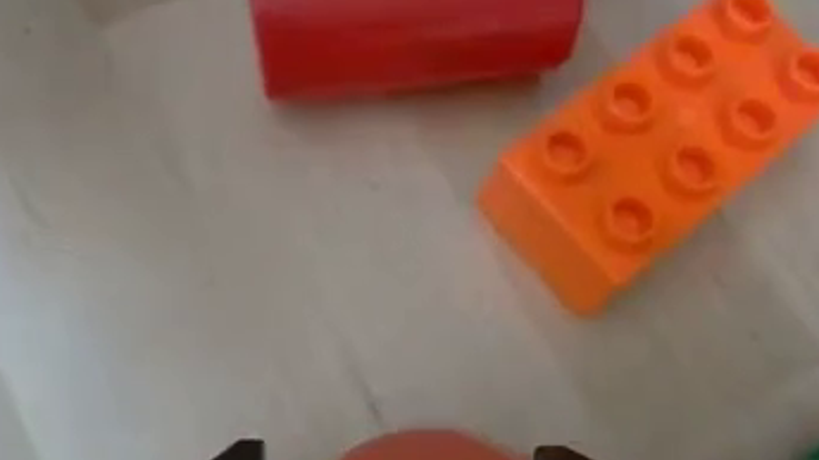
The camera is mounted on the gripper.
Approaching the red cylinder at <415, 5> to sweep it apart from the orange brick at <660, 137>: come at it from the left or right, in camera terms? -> right
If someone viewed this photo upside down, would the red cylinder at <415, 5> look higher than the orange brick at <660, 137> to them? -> no
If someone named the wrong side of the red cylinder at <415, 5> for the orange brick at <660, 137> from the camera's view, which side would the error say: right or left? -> left
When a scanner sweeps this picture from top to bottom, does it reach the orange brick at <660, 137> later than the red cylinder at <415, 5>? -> yes
